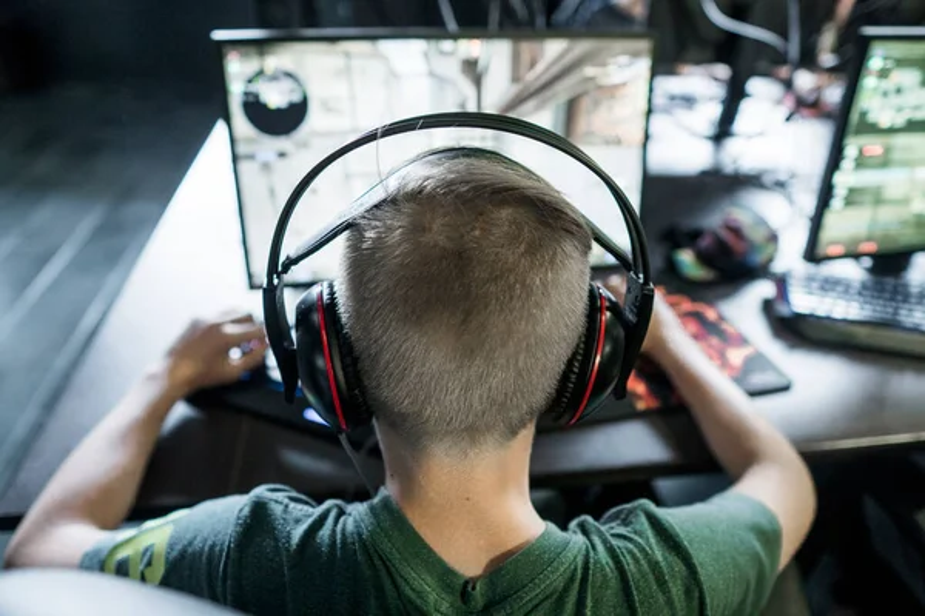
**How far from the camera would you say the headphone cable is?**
77.3 cm

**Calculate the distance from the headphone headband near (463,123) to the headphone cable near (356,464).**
23.9 cm

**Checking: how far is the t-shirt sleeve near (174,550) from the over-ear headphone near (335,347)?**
15.7 cm

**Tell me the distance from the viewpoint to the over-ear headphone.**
67.3 cm

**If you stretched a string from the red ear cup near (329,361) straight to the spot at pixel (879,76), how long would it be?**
52.8 cm

